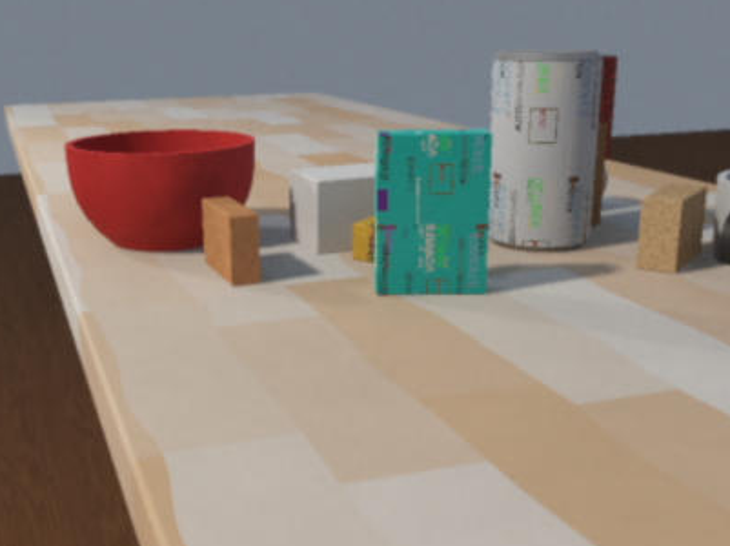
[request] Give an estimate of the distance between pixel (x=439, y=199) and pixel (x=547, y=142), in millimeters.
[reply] about 117 millimeters
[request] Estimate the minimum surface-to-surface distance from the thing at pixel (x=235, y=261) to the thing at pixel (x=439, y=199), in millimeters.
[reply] about 65 millimeters
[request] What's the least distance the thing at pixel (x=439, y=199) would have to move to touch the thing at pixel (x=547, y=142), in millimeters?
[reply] about 83 millimeters
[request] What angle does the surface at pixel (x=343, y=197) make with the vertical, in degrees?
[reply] about 0°
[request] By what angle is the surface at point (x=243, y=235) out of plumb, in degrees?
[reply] about 0°
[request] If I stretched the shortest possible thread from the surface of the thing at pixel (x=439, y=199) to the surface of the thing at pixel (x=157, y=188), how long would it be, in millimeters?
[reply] about 119 millimeters
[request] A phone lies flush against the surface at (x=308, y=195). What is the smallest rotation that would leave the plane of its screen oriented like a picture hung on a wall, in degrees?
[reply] about 0°
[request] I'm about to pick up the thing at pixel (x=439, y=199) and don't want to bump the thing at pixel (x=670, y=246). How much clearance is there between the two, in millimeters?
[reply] about 101 millimeters
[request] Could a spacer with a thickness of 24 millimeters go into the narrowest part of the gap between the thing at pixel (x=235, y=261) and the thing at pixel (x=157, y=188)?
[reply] no
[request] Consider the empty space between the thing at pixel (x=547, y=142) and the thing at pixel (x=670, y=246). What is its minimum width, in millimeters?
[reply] about 42 millimeters
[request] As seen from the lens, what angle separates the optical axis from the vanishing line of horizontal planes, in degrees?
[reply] about 15°
